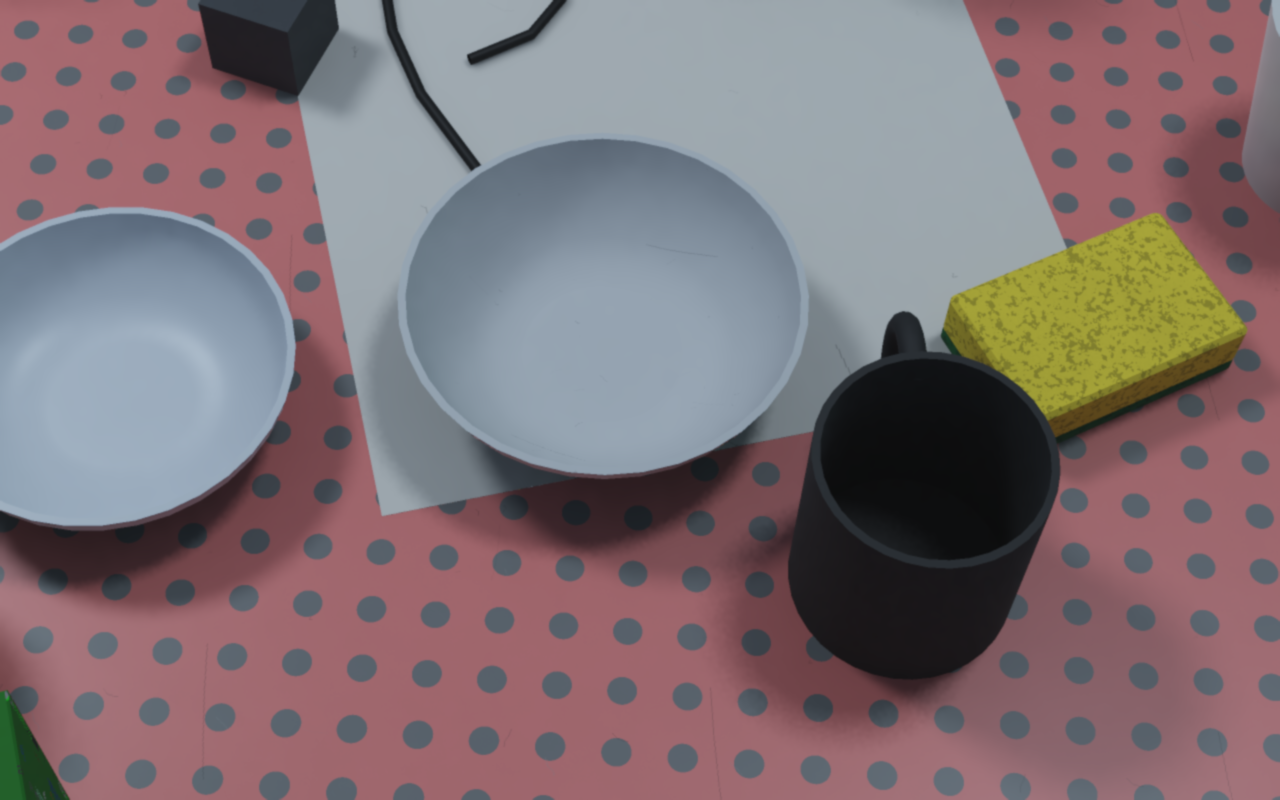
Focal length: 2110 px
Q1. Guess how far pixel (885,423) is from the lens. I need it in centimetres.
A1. 77.1 cm.

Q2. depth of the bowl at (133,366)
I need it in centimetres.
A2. 82.6 cm.

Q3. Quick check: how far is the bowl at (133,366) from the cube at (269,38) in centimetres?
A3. 15.3 cm.

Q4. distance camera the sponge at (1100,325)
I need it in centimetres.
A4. 81.9 cm.

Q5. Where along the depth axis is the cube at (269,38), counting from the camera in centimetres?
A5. 87.6 cm.

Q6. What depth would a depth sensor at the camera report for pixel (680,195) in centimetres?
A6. 84.6 cm.

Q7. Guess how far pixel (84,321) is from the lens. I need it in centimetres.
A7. 83.4 cm.

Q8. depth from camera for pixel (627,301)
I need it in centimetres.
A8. 84.8 cm.

